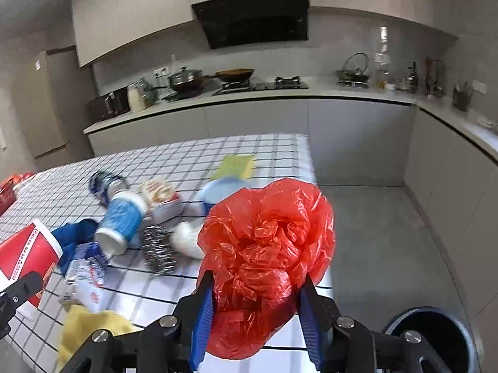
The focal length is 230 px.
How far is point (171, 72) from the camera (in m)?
1.847
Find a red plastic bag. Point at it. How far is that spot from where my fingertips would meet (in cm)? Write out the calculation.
Where the fingertips would meet: at (257, 281), depth ~ 12.9 cm
Red plastic bag: at (268, 236), depth ~ 10.1 cm
Ahead = object depth - fingertip depth = 10.1 - 12.9 = -2.8 cm
Right of the fingertips ~ 0.5 cm
Down from the fingertips ~ -2.8 cm
Distance = sqrt(ahead**2 + right**2 + down**2) = sqrt((-2.8)**2 + 0.5**2 + (-2.8)**2) = 4.0 cm
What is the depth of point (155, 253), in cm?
25.4
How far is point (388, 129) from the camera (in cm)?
146.7
